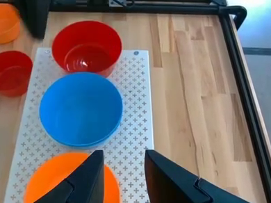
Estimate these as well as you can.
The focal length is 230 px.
**Question:** Fingertips: closer than 9 centimetres to the orange bowl near (48, 176)? Reply YES or NO.
**Answer:** NO

